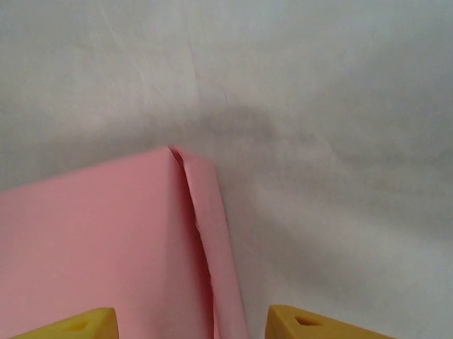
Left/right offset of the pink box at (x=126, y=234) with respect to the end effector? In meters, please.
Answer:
0.024 left
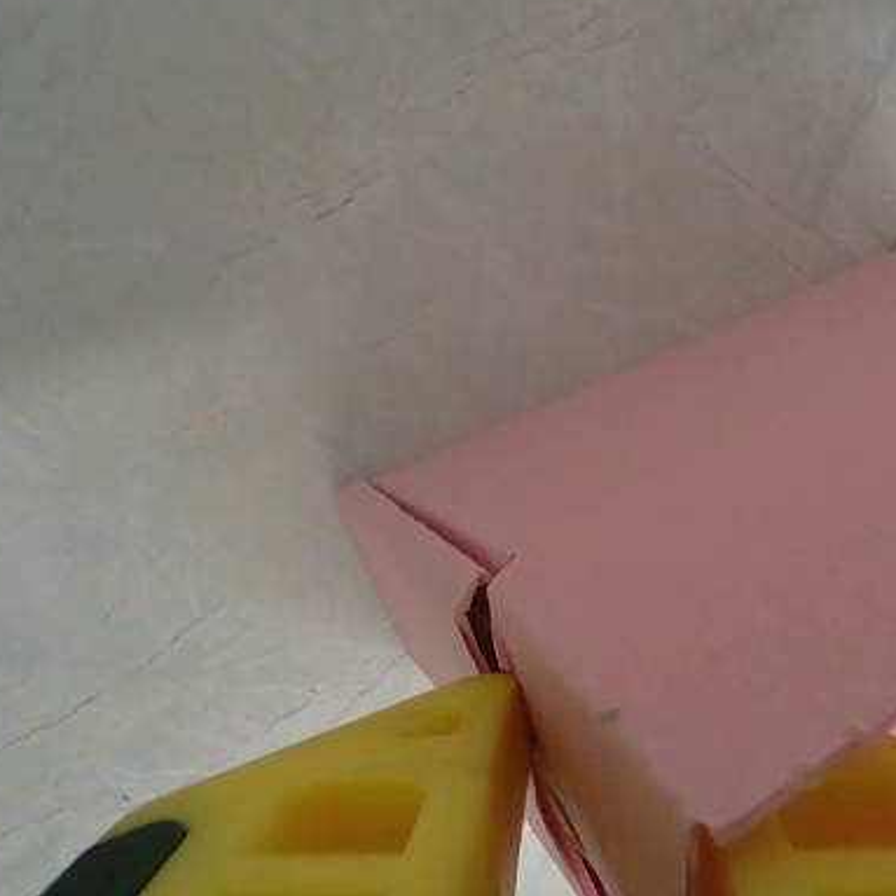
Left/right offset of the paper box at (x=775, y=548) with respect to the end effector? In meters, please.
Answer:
0.017 right
